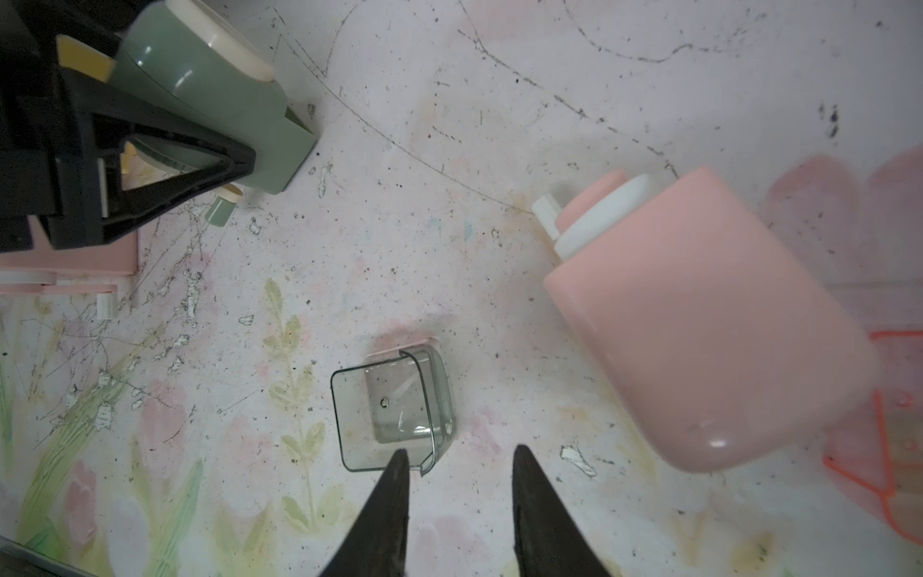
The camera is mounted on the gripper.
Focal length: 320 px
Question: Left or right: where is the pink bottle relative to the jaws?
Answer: Right

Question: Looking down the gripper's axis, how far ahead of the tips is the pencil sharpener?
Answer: 11.8cm

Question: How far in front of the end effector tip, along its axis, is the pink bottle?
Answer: 0.6cm

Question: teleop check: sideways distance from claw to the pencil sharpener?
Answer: 12.5cm to the left

